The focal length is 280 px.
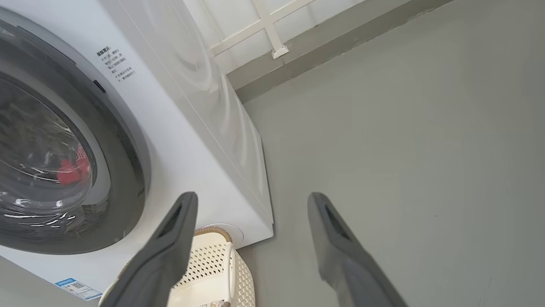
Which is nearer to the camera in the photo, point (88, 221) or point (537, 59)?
point (88, 221)

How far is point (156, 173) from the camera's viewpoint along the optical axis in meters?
0.486

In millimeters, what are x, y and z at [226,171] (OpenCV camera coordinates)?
(-88, 34, 508)

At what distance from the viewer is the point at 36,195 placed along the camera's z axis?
0.532 meters

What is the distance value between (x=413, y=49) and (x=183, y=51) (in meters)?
0.812

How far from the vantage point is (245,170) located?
631 millimetres

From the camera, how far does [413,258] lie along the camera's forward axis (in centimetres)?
50.9

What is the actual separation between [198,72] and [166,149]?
21.8 centimetres

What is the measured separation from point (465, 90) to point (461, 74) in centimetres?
8.3

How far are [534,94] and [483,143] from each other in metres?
0.179

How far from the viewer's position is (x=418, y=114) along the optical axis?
776 millimetres

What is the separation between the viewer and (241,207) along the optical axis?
0.563 meters

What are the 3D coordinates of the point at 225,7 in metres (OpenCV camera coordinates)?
(-0.216, -0.642, 1.265)

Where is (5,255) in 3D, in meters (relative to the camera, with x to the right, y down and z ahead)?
(-0.642, 0.243, 0.570)

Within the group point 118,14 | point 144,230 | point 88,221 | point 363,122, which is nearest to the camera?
point 118,14

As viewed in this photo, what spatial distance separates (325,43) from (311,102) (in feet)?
1.031

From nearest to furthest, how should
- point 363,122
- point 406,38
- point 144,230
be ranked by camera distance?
1. point 144,230
2. point 363,122
3. point 406,38

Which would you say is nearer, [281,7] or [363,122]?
[363,122]

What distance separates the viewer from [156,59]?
0.420m

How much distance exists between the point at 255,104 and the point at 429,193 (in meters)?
0.826

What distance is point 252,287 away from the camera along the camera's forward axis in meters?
0.556

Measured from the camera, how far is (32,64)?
0.318 meters
